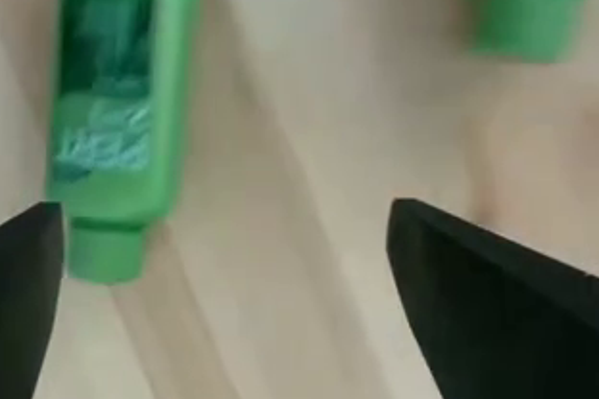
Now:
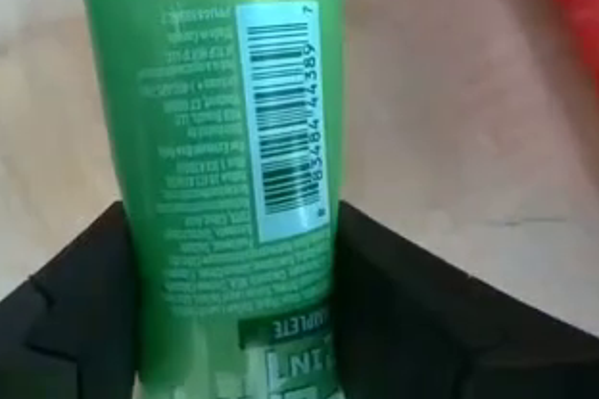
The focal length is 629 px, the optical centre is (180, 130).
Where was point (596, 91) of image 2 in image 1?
out of view
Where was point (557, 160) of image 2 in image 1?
out of view
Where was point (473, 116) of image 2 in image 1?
out of view
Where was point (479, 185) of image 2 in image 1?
out of view
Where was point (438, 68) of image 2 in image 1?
out of view
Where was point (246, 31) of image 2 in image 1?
out of view
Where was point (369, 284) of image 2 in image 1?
on the gripper
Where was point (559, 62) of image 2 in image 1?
out of view
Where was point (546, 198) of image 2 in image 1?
out of view
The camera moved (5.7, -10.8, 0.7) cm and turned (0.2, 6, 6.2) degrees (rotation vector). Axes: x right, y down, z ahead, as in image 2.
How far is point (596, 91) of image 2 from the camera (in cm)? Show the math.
In image 1: out of view, so can't triangulate
Estimated depth: about 15.4 cm
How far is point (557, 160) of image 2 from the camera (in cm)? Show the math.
In image 1: out of view, so can't triangulate
Estimated depth: about 15.8 cm
